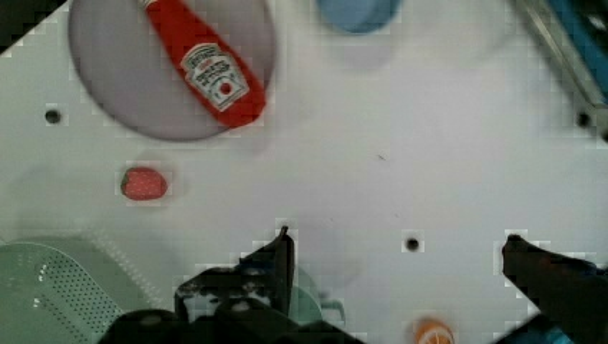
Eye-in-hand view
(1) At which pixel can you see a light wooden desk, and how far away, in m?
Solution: I can't spot any light wooden desk.
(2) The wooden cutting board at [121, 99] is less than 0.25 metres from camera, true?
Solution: I don't see any wooden cutting board in this image.
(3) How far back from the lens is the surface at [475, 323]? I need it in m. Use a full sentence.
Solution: The z-distance from the camera to the surface at [475, 323] is 0.524 metres.
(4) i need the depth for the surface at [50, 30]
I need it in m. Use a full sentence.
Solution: From the viewpoint of this photo, the surface at [50, 30] is 0.516 metres away.
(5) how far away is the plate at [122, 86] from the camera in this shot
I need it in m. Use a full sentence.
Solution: The estimated depth of the plate at [122, 86] from the camera is 0.498 metres.
